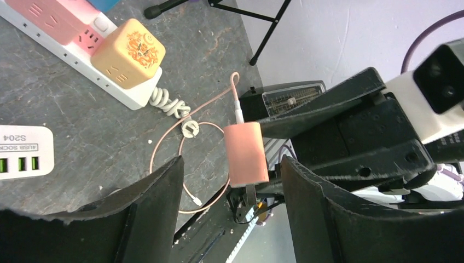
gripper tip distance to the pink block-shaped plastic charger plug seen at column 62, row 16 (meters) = 0.224
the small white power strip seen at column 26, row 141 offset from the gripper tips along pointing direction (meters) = 0.054
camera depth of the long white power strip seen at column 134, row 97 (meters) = 0.325
